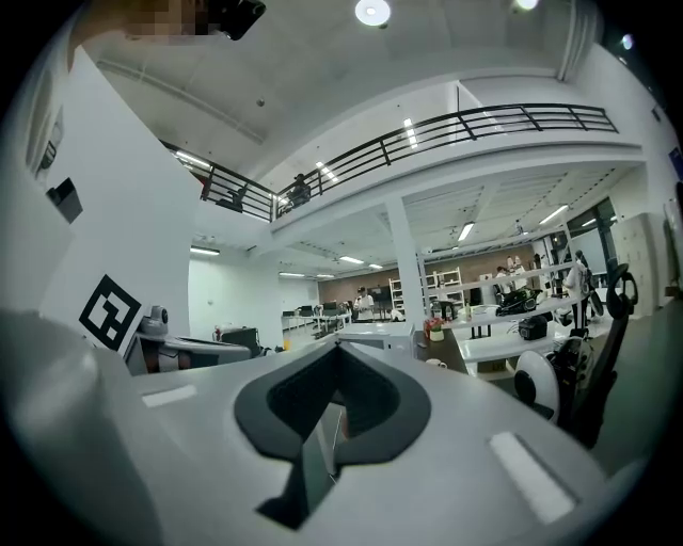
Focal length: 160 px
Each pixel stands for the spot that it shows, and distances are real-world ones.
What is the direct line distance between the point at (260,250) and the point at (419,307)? about 342 cm
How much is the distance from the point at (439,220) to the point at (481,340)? about 242 cm
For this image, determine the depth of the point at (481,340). about 164 cm
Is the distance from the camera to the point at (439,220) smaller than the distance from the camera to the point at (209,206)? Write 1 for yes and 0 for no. 0
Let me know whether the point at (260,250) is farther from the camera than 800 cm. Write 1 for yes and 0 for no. 0
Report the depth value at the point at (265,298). about 398 cm
